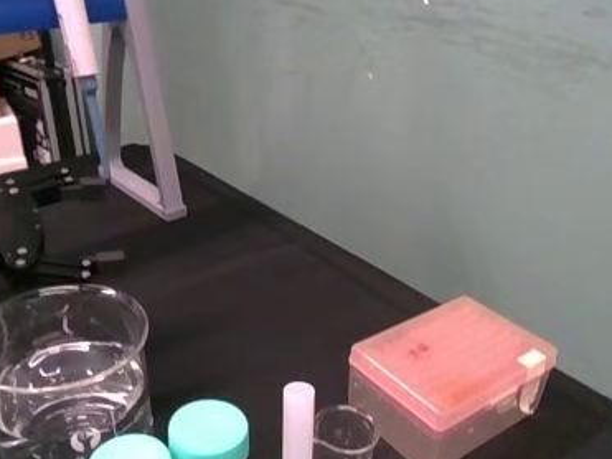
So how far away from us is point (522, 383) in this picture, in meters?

It's 0.424 m away.

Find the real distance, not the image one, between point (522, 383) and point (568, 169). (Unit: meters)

Somewhere around 0.405 m.

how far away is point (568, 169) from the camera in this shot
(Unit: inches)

Roughly 29.9 in from the viewpoint.

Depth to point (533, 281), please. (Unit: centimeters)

The camera is 83.4 cm from point (533, 281).

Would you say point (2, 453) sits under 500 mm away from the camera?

yes

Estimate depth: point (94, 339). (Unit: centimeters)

37.0 cm from the camera.

